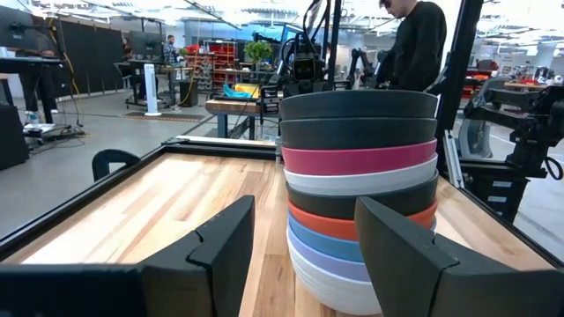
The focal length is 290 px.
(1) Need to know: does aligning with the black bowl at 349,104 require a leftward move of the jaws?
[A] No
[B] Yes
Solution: A
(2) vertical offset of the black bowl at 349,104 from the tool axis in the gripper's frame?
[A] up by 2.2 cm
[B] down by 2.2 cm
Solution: A
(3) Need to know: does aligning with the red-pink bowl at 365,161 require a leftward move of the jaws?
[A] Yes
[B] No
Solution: B
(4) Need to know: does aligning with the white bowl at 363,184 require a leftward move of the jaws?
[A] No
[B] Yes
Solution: A
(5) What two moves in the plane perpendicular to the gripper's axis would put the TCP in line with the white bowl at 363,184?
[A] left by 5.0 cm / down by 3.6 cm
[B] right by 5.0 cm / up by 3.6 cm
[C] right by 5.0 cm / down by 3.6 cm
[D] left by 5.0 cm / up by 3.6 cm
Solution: C
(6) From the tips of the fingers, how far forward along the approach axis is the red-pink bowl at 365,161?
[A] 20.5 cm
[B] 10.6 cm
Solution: B
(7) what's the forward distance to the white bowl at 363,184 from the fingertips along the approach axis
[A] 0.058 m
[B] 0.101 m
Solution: B
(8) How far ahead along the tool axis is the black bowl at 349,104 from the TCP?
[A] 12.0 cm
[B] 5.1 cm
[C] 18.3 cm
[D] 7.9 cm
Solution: A
